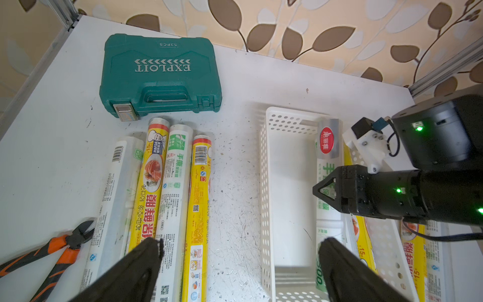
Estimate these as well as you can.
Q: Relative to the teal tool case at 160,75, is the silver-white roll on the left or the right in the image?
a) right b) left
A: a
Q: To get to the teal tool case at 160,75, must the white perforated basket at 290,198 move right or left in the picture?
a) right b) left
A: b
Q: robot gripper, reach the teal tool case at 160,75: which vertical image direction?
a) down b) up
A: b
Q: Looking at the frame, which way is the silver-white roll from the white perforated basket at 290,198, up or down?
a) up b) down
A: a
